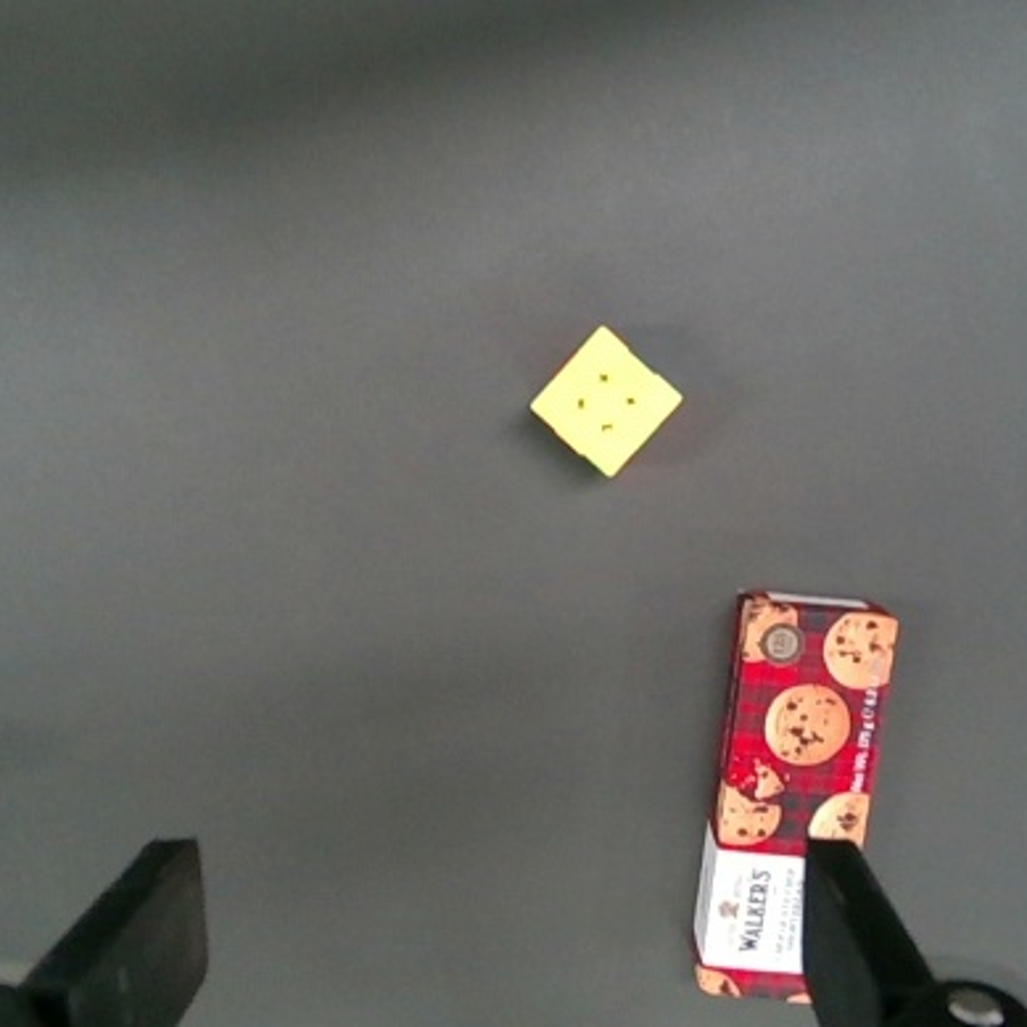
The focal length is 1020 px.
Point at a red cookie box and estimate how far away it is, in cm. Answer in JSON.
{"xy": [811, 658], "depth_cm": 56.5}
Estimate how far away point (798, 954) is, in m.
0.592
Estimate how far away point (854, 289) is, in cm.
57.0
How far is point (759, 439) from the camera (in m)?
0.583
